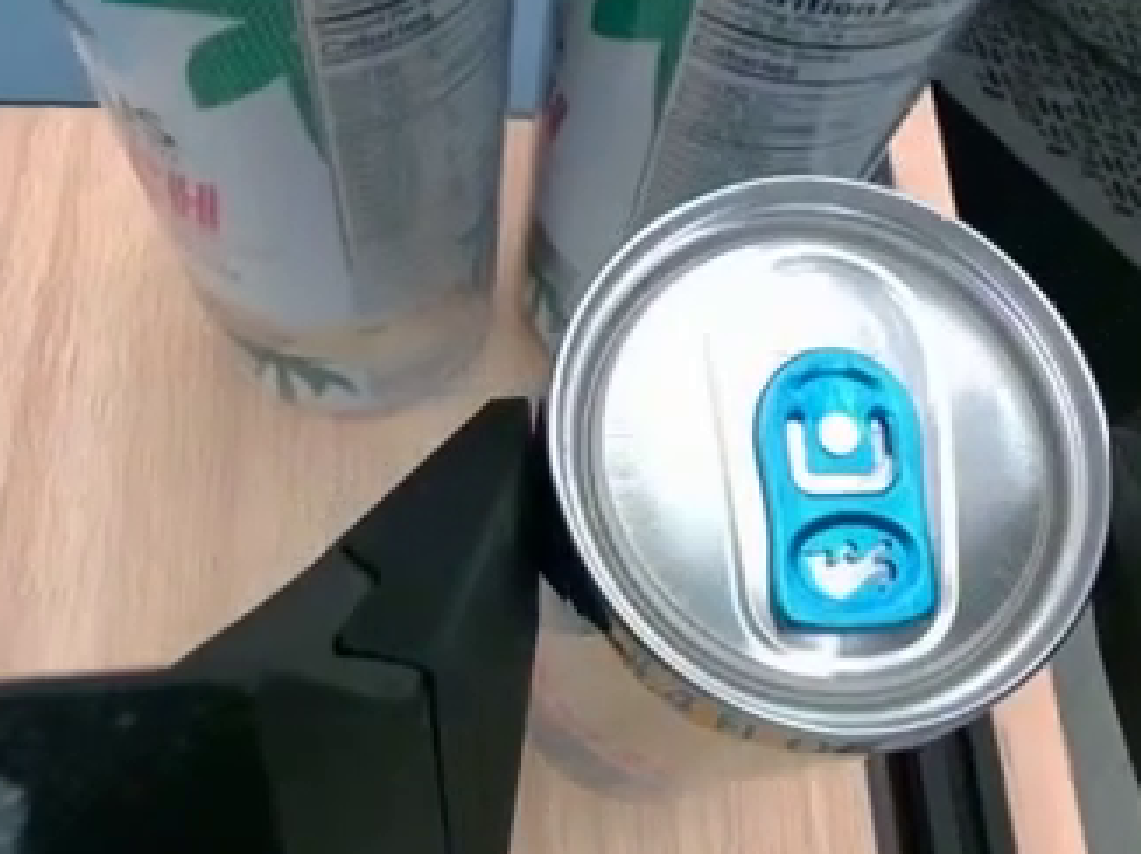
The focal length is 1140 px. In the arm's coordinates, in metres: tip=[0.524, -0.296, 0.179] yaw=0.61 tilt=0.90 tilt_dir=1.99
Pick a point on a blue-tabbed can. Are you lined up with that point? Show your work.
Blue-tabbed can: pixel (831, 491)
Spot straight below the gripper: (838, 487)
Error right in the image ≈ -0.004 m
Error up in the image ≈ -0.004 m
Image right, in the arm's axes = (cos(yaw), sin(yaw)) = (cos(0.61), sin(0.61)) = (0.820, 0.573)
Image up, in the arm's axes = (-sin(yaw), cos(yaw)) = (-0.573, 0.820)
Move = error right * image right + error up * image up = -0.004 * (0.820, 0.573) + (-0.004) * (-0.573, 0.820) = (-0.001, -0.006) m
New position = tip + move = (0.524, -0.296) + (-0.001, -0.006) = (0.523, -0.302) m
Length of the move = sqrt((-0.001)^2 + (-0.006)^2) = 0.006 m
Lined up (within 0.02 m)? 0.006 < 0.02, so yes
